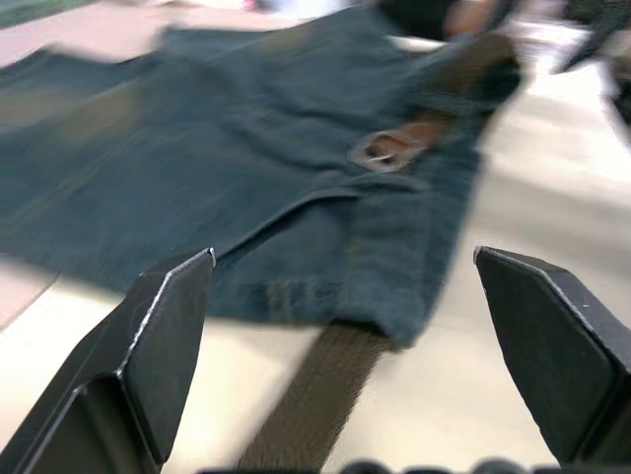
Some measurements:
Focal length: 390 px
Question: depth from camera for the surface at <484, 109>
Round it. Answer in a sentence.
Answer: The estimated depth of the surface at <484, 109> from the camera is 14 inches.

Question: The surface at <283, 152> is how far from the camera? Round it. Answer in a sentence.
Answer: The camera is separated from the surface at <283, 152> by 12 inches.

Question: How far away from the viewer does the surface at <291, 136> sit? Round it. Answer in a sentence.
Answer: From the viewpoint of this photo, the surface at <291, 136> is 13 inches away.

